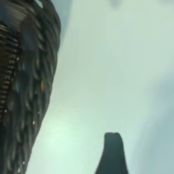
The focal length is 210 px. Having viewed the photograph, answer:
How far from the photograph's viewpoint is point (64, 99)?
0.779 feet

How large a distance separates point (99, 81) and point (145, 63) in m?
0.053

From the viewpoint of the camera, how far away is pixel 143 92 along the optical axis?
0.237m

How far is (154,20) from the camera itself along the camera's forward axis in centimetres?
22.5

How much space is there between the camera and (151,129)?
245mm

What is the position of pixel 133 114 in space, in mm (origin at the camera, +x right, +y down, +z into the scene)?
(52, 31, 241)

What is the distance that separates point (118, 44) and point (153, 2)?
2.13 inches

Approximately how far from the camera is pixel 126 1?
0.221 meters

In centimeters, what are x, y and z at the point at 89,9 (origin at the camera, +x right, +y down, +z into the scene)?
(0.3, -8.1, 22.2)

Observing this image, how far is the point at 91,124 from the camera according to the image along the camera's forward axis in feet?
0.796

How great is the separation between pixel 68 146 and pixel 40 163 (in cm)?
3.8

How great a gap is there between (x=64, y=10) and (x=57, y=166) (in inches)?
6.90

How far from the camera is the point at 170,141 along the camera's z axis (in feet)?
0.811

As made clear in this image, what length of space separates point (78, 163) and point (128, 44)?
0.147 metres

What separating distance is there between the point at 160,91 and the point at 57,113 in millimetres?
118

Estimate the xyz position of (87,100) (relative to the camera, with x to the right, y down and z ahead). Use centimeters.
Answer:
(0.0, 1.5, 23.8)

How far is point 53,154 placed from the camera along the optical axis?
0.812 ft

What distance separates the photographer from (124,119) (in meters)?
0.242
